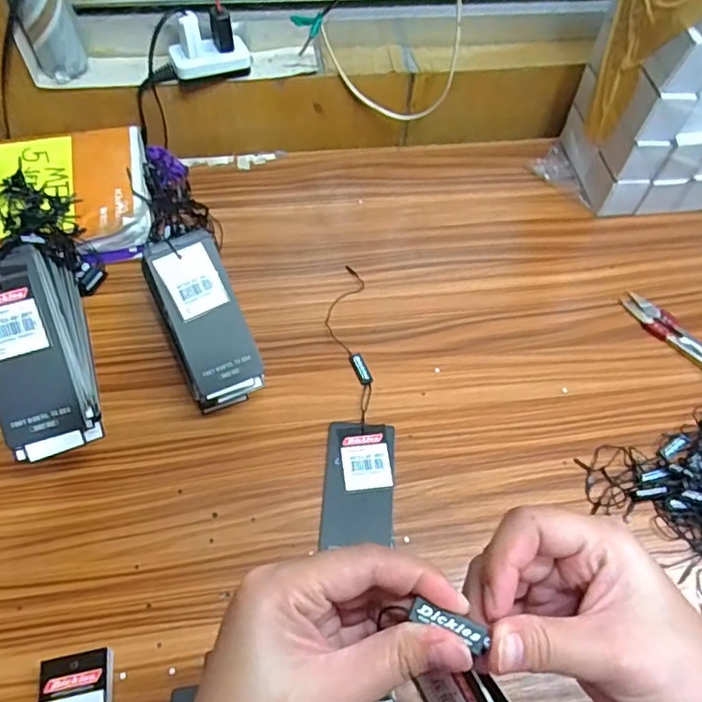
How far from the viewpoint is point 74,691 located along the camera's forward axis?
337 millimetres

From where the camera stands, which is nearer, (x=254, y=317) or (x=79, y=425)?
(x=79, y=425)

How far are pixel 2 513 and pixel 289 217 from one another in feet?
1.125

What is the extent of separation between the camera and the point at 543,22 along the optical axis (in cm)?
61.8

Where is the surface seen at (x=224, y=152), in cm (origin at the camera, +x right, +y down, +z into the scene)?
(-13.6, -21.3, 63.1)

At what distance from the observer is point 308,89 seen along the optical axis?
588mm

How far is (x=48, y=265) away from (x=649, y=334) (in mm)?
488

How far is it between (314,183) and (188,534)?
0.361 metres

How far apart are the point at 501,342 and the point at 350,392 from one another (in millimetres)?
139

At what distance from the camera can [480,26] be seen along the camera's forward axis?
61.9 cm

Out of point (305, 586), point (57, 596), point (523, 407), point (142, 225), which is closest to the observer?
point (305, 586)

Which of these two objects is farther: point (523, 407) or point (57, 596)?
point (523, 407)

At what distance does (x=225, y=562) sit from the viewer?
39.6 cm

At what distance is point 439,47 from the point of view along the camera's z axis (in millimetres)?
615

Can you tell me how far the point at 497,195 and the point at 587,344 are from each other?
0.613 feet

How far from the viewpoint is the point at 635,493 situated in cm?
43.3

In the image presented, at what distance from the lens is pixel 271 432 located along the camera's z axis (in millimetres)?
447

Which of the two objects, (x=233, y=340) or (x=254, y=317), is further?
(x=254, y=317)

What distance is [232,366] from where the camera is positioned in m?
0.428

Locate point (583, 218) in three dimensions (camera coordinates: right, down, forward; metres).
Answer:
(0.232, -0.133, 0.588)

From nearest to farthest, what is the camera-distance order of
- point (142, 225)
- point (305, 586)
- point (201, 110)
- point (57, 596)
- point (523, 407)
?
point (305, 586)
point (57, 596)
point (523, 407)
point (142, 225)
point (201, 110)

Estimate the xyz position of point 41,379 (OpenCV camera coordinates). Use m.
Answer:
(-0.203, 0.019, 0.384)

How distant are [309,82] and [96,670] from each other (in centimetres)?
52.4
